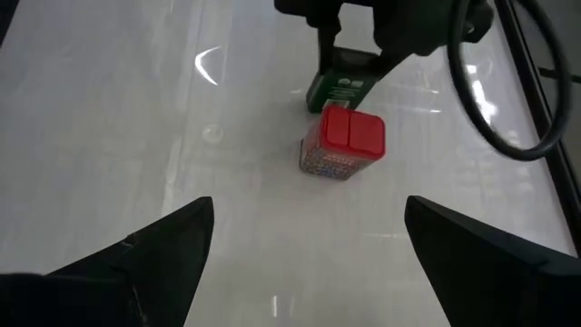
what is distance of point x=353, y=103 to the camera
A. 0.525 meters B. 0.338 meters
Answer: B
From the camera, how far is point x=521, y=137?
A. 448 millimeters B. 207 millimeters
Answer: A
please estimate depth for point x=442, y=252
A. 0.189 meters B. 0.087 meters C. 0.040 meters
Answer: B
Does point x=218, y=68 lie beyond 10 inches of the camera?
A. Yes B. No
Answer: A
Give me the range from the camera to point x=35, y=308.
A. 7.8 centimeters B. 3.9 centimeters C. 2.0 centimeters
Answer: B
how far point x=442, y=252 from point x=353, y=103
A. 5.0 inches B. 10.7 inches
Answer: B
